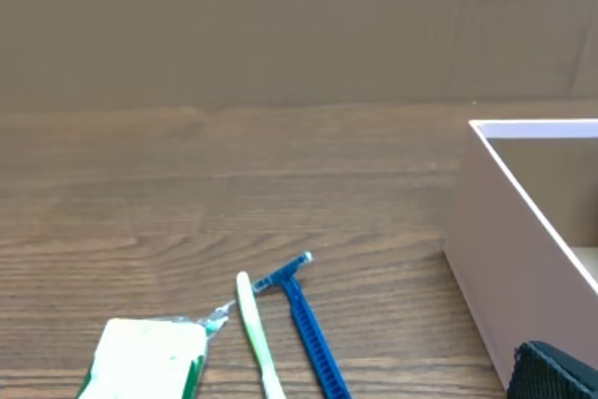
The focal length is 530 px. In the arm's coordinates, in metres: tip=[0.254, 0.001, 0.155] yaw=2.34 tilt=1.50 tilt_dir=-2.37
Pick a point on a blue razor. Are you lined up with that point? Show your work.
Blue razor: pixel (282, 278)
Going straight down, the gripper lands: below the picture
Error right in the picture ≈ 0.016 m
Error up in the picture ≈ 0.203 m
Picture right, in the arm's axes = (cos(yaw), sin(yaw)) = (cos(2.34), sin(2.34)) = (-0.696, 0.718)
Picture up, in the arm's axes = (-sin(yaw), cos(yaw)) = (-0.718, -0.696)
Move = error right × picture right + error up × picture up = 0.016 × (-0.696, 0.718) + 0.203 × (-0.718, -0.696) = (-0.157, -0.130) m
Goal = tip + move = (0.254, 0.001) + (-0.157, -0.130) = (0.097, -0.129) m
Length of the move = √((-0.157)² + (-0.130)²) = 0.204 m
Lined up (within 0.02 m)? 0.204 ≥ 0.02, so no
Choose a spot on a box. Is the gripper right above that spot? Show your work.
Box: pixel (556, 174)
Going straight down, the gripper lands: below the picture
Error right in the picture ≈ 0.196 m
Error up in the picture ≈ 0.235 m
Picture right, in the arm's axes = (cos(yaw), sin(yaw)) = (cos(2.34), sin(2.34)) = (-0.696, 0.718)
Picture up, in the arm's axes = (-sin(yaw), cos(yaw)) = (-0.718, -0.696)
Move = error right × picture right + error up × picture up = 0.196 × (-0.696, 0.718) + 0.235 × (-0.718, -0.696) = (-0.305, -0.023) m
Goal = tip + move = (0.254, 0.001) + (-0.305, -0.023) = (-0.051, -0.022) m
Length of the move = √((-0.305)² + (-0.023)²) = 0.306 m
Lined up (within 0.02 m)? 0.306 ≥ 0.02, so no
